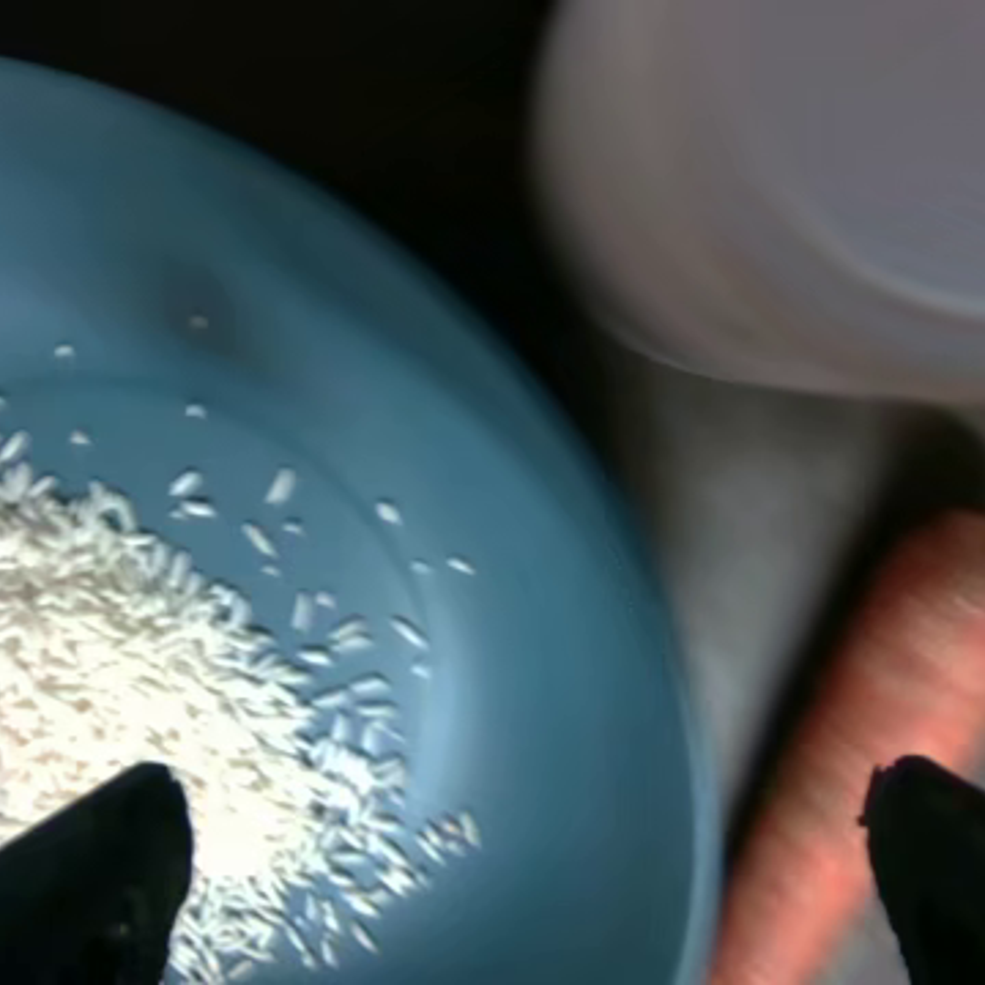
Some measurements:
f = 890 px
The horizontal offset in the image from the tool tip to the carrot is 6 cm right.
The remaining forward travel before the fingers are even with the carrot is 4 cm.
